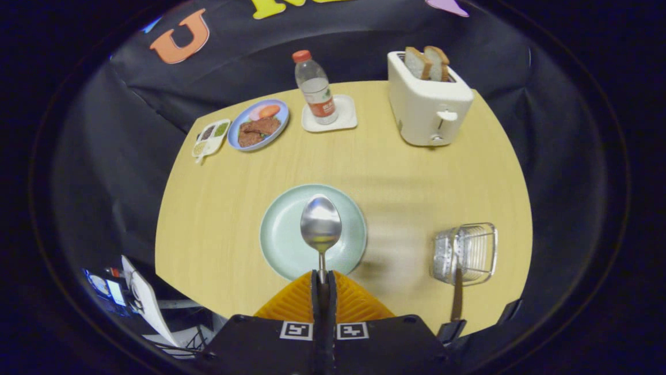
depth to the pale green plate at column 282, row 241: 33.9 centimetres
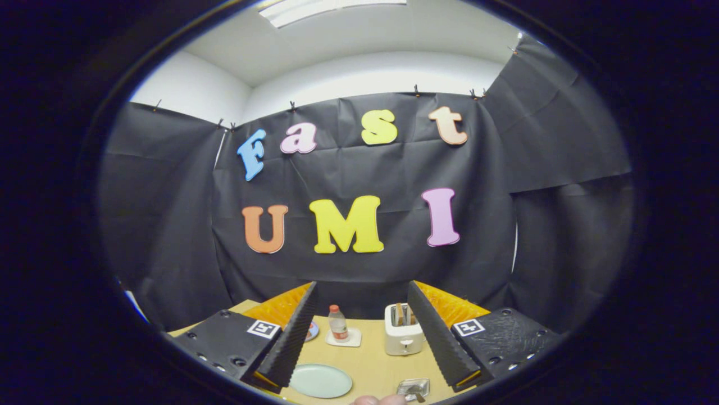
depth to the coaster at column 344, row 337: 48.2 centimetres
